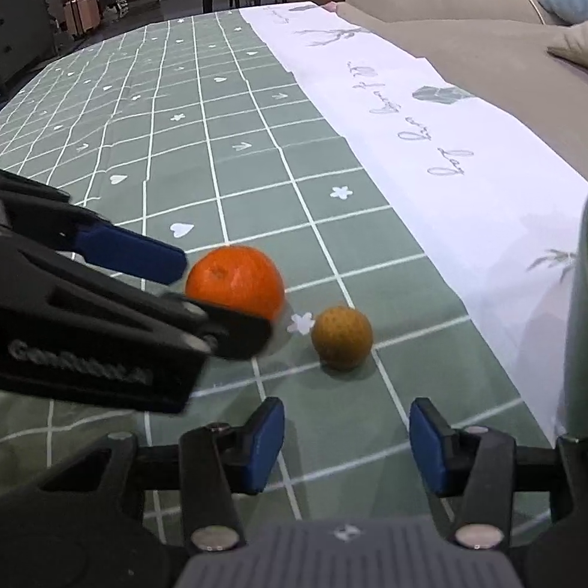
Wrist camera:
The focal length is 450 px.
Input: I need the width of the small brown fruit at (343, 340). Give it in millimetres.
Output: It's about 23 millimetres across.
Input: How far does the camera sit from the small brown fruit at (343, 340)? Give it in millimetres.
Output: I'd say 169 millimetres.
